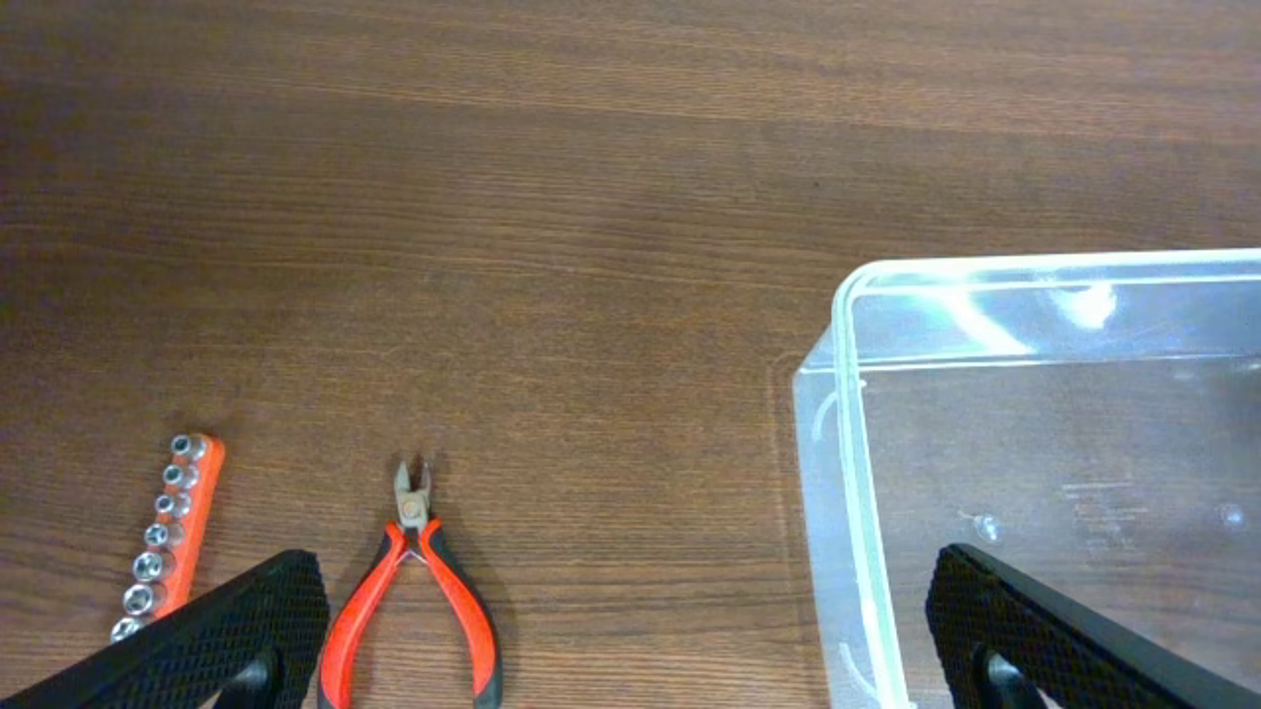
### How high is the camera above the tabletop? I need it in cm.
about 30.3 cm

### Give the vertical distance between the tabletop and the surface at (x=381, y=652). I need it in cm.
about 0.0 cm

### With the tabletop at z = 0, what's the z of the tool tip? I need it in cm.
about 20.2 cm

